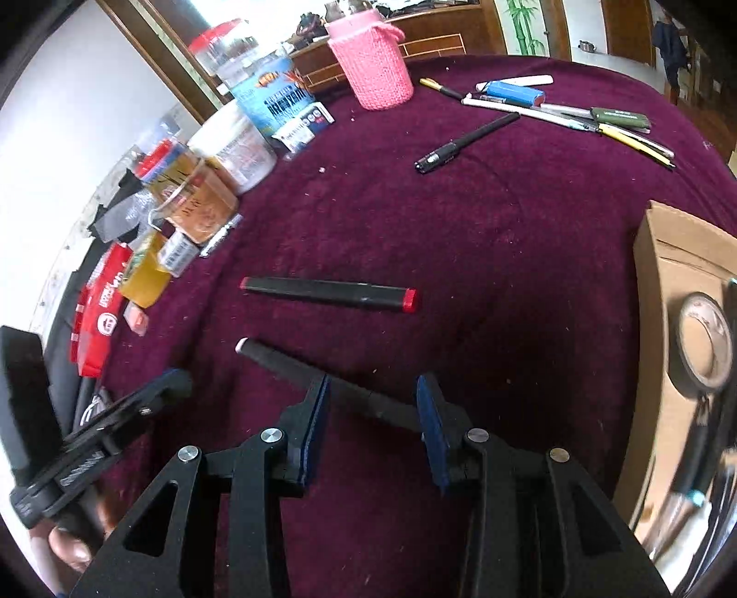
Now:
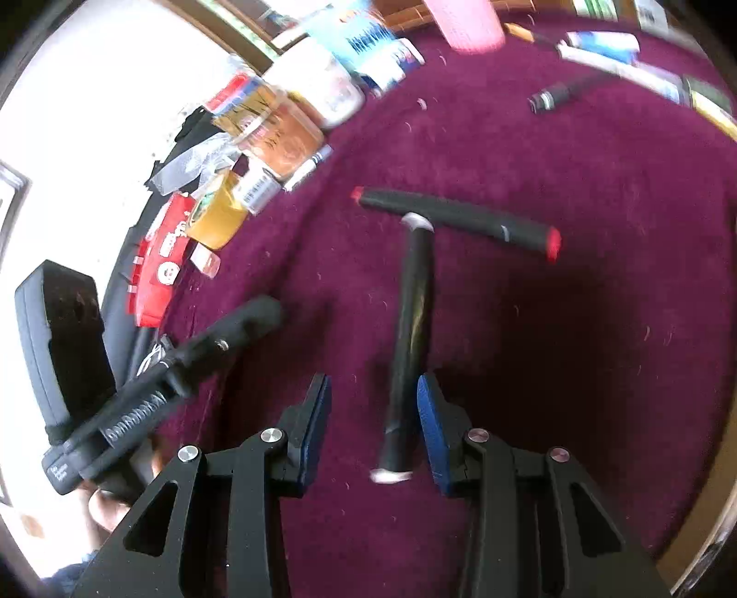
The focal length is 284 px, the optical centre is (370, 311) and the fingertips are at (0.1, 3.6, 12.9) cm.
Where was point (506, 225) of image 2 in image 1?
[366, 293]
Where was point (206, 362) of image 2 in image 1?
[133, 426]
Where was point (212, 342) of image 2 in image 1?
[136, 410]
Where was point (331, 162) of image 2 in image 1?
[240, 229]
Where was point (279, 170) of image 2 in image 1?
[197, 237]
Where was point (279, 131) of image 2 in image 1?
[195, 201]
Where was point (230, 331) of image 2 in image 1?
[150, 400]
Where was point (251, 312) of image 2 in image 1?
[167, 383]
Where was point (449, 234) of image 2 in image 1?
[321, 305]
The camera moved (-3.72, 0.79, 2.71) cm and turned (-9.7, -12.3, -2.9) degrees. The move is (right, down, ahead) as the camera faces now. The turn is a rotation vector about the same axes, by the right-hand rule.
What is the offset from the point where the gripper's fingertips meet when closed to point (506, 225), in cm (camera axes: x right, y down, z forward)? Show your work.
Same point in image 1: (366, 293)
Lens distortion: too large to triangulate
Estimated depth ~ 13.1 cm
Right of the camera ~ 7.1 cm
Down from the camera ~ -4.5 cm
Offset = (right, down, depth) - fingertips = (7.1, -4.5, 13.1) - (0.1, 3.6, 12.9) = (7.0, -8.1, 0.2) cm
Between the fingers? no
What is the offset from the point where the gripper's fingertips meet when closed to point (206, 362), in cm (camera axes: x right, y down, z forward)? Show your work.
Same point in image 1: (133, 426)
Lens distortion: too large to triangulate
Estimated depth ~ 11.5 cm
Right of the camera ~ -7.6 cm
Down from the camera ~ 2.4 cm
Offset = (right, down, depth) - fingertips = (-7.6, 2.4, 11.5) - (0.1, 3.6, 12.9) = (-7.7, -1.2, -1.4) cm
Between the fingers? no
